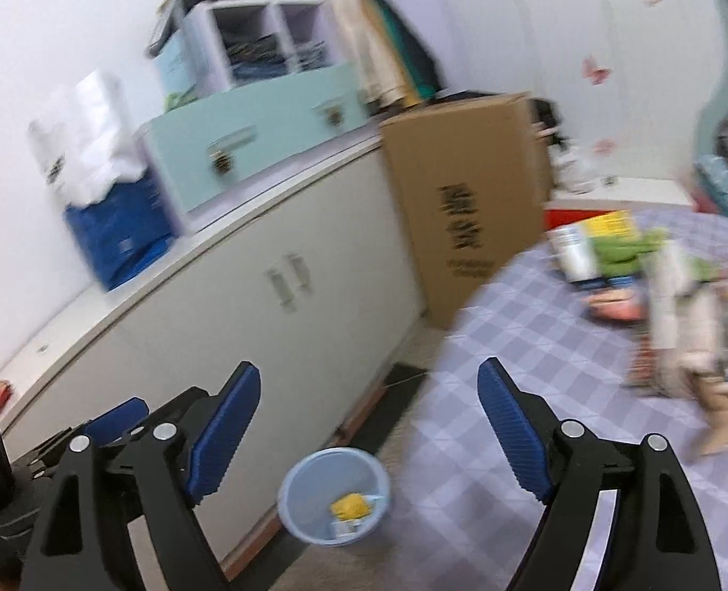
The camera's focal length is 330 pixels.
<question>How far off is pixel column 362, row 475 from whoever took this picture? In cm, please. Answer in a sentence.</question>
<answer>The range from the camera to pixel column 362, row 475 is 74.9 cm.</answer>
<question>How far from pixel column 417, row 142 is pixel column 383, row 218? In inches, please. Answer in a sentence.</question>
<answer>Measured point to point, pixel column 383, row 218 and pixel column 417, row 142 are 10.8 in apart.</answer>
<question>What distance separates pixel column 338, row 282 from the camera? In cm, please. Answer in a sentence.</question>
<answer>Pixel column 338, row 282 appears at a camera distance of 91.7 cm.</answer>
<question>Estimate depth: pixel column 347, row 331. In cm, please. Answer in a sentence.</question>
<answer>The z-distance from the camera to pixel column 347, row 331 is 97.3 cm.</answer>
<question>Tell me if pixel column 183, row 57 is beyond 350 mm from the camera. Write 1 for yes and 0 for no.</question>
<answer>1</answer>
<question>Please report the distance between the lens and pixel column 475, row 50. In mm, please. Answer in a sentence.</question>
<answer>Pixel column 475, row 50 appears at a camera distance of 1105 mm.</answer>
